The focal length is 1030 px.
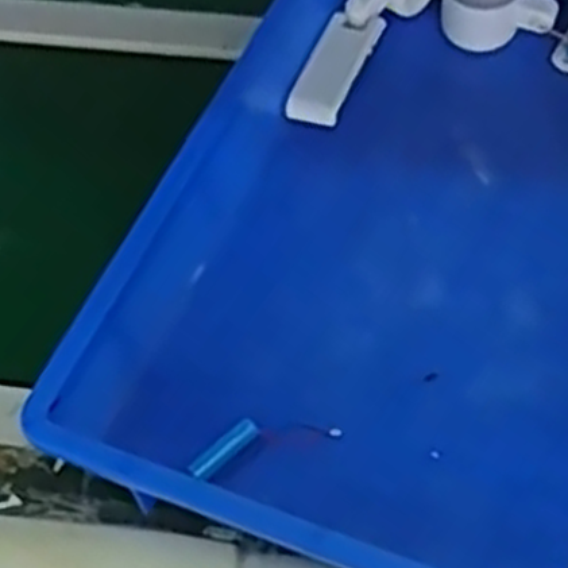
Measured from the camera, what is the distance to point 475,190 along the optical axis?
72.9cm

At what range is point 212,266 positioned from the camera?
70.0cm

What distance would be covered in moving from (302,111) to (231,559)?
331 mm

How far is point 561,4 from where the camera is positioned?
78.1 centimetres

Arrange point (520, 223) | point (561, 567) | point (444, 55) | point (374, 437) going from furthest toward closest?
1. point (444, 55)
2. point (520, 223)
3. point (374, 437)
4. point (561, 567)

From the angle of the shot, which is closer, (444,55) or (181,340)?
(181,340)

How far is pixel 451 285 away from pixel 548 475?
14.8 centimetres

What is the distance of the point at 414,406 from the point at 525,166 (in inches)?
8.24

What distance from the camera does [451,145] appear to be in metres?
0.754

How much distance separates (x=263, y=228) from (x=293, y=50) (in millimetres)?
145

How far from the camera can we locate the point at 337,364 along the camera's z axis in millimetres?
652

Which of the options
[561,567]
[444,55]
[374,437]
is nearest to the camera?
[561,567]

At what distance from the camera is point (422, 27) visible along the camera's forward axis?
2.644ft

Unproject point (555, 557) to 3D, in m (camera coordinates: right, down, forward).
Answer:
(0.155, 0.156, 0.569)

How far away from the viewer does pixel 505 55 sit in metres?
0.785

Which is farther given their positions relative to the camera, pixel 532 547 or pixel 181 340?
pixel 181 340

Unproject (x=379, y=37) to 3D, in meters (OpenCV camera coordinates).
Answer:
(0.072, -0.182, 0.797)

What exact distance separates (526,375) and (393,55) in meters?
0.283

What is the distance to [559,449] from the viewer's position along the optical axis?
1.984ft

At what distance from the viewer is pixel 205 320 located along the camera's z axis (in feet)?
2.207

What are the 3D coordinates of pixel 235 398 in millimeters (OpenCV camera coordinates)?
(-30, 71, 639)
